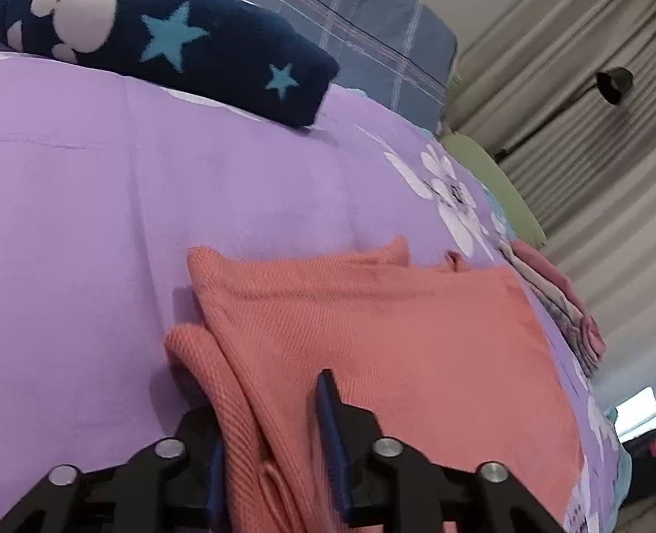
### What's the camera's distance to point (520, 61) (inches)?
48.9 in

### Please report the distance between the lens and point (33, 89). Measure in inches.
4.9 in

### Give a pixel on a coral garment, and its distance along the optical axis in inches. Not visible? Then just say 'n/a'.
(385, 356), 6.1 in

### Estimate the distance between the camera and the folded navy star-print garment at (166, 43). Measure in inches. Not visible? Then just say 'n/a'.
8.3 in

